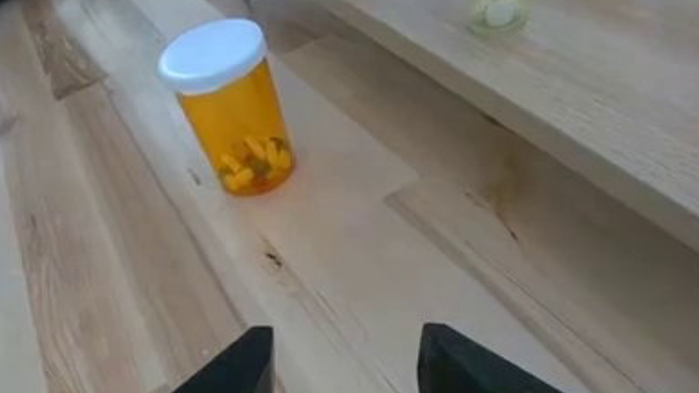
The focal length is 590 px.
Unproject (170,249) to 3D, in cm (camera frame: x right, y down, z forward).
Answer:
(-8.2, 2.4, 26.2)

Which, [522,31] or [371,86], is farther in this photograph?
[371,86]

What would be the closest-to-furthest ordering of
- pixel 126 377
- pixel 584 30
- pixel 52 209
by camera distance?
pixel 126 377, pixel 584 30, pixel 52 209

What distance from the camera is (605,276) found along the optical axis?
0.693 ft

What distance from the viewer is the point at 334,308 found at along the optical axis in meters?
0.220

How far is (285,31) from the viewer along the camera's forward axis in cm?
39.2

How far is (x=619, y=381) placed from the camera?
0.596 ft

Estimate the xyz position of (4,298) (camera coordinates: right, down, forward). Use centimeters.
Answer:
(-16.2, 4.7, 25.9)

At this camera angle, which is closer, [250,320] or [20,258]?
[250,320]

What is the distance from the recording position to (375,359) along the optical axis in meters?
0.201

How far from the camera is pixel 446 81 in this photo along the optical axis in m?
0.249

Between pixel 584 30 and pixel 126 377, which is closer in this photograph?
pixel 126 377

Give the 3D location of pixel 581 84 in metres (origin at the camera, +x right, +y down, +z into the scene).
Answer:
(0.078, -0.037, 0.214)

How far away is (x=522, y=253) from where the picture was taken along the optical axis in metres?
0.224

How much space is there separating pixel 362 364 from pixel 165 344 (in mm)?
80

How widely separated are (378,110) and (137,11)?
0.275 meters

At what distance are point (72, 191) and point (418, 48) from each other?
0.197m

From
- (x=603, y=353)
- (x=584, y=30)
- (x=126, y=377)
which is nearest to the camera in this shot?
(x=603, y=353)

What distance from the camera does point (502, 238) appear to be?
0.231 metres

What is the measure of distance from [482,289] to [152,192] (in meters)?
0.173

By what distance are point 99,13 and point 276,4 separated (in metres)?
0.176

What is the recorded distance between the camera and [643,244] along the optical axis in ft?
0.716

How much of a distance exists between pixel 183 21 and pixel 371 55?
0.175m
